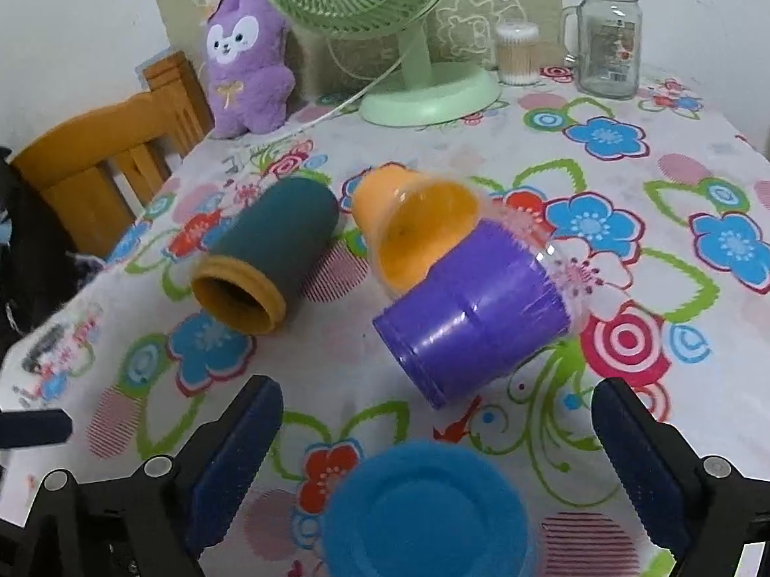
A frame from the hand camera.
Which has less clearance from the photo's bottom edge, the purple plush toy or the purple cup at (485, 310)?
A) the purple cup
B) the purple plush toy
A)
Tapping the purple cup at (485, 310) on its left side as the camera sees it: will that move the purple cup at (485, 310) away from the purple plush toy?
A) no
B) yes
B)
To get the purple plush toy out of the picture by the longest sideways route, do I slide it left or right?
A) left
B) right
B)
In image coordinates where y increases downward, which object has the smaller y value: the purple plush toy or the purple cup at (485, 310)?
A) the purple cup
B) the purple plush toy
B)
